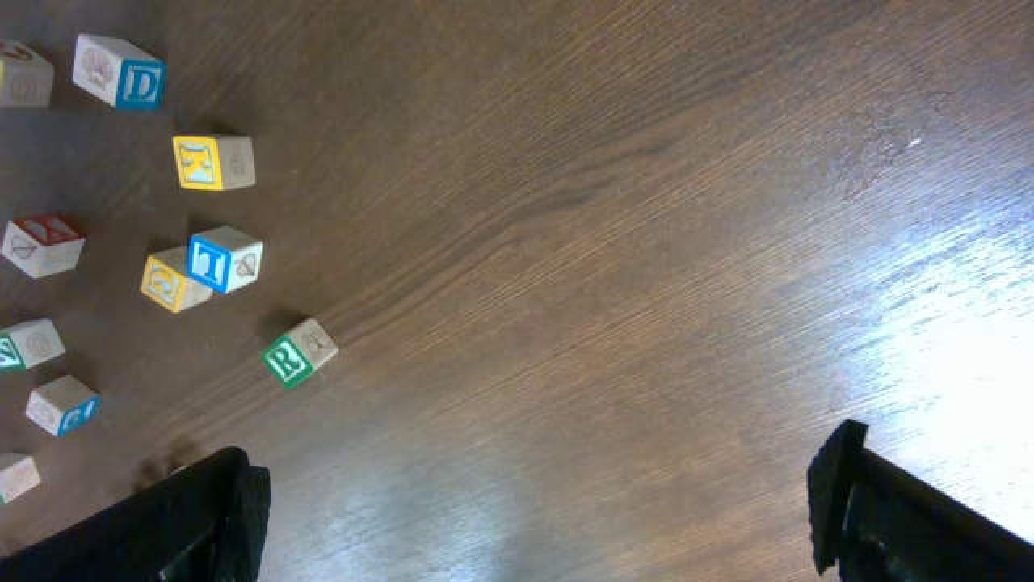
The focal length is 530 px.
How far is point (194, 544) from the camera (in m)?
0.075
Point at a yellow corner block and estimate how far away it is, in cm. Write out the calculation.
Pixel: (196, 147)
Opposite edges: (194, 137), (202, 190)
Size in pixels = sqrt((202 - 194)^2 + (190 - 137)^2) = 54 px
Actual size ≈ 3.1 cm
Depth = focal length * actual size / size in pixels = 530 * 3.1 / 54 = 30.4 cm
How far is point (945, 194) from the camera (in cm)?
25.5
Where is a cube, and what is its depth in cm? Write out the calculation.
Pixel: (299, 353)
Opposite edges: (273, 374), (326, 331)
Size in pixels = sqrt((326 - 273)^2 + (374 - 331)^2) = 68 px
Actual size ≈ 4.3 cm
Depth = focal length * actual size / size in pixels = 530 * 4.3 / 68 = 33.5 cm
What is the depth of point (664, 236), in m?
0.291
